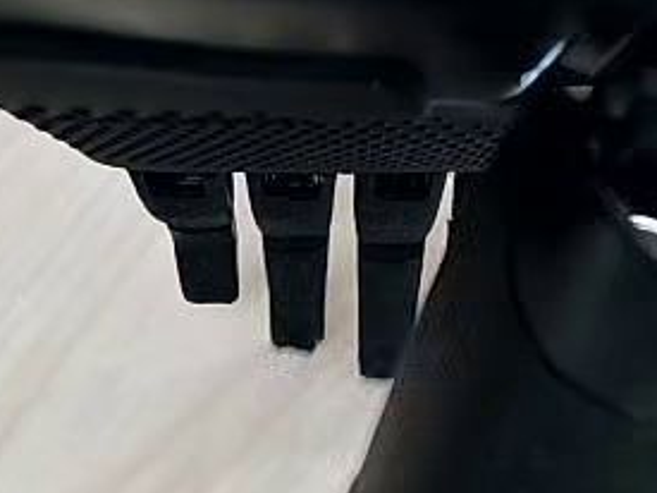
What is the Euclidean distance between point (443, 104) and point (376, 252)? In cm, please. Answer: 8.6 cm
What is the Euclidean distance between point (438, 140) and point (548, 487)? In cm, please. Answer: 3.4 cm
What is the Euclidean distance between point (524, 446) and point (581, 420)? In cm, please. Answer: 0.6 cm
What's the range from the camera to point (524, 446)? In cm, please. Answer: 6.6 cm
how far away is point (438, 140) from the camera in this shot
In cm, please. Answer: 7.1 cm
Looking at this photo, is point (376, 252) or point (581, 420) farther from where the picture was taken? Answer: Point (376, 252)
